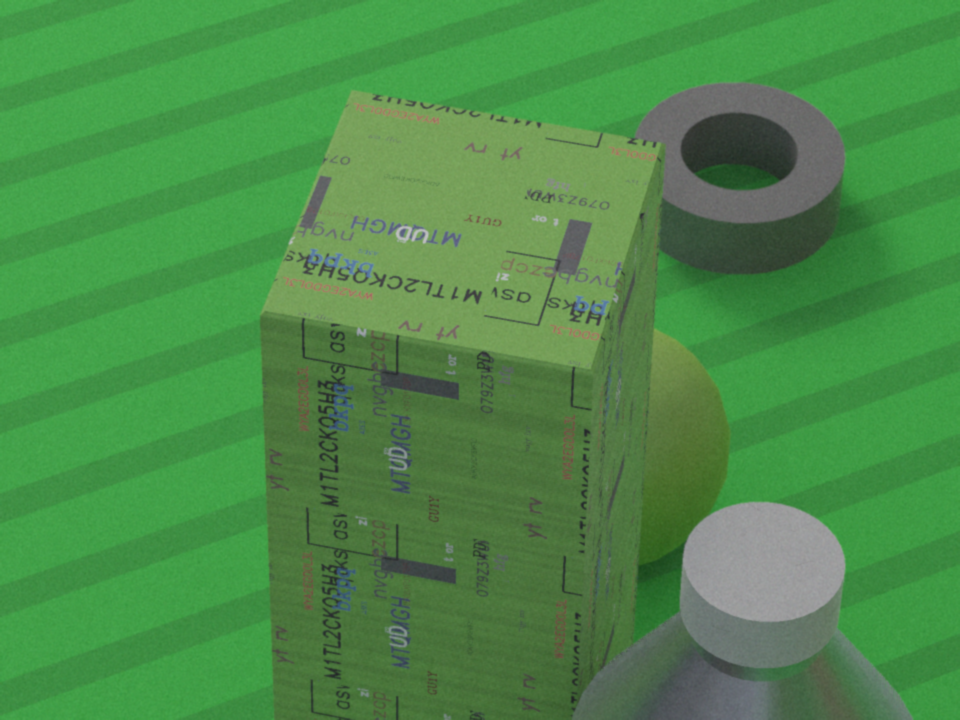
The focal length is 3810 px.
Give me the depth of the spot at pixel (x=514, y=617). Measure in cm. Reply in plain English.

Relative to the camera, the spot at pixel (x=514, y=617) sits at a depth of 76.9cm.

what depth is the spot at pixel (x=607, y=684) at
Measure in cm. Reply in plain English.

The estimated depth of the spot at pixel (x=607, y=684) from the camera is 74.4cm.

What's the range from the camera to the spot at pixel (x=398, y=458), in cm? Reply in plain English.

The distance between the lens and the spot at pixel (x=398, y=458) is 74.5cm.

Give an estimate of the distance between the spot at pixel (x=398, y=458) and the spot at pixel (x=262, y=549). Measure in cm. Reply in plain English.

The Euclidean distance from the spot at pixel (x=398, y=458) to the spot at pixel (x=262, y=549) measures 21.5cm.

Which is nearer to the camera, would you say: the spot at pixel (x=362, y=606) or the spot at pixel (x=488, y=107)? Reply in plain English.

Depth-wise, of the spot at pixel (x=362, y=606) and the spot at pixel (x=488, y=107), the nearer is the spot at pixel (x=362, y=606).

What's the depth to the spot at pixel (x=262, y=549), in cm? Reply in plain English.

In camera coordinates, the spot at pixel (x=262, y=549) has a depth of 95.5cm.

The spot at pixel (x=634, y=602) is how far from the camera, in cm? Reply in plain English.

Along the camera's viewing axis, the spot at pixel (x=634, y=602) is 85.8cm out.

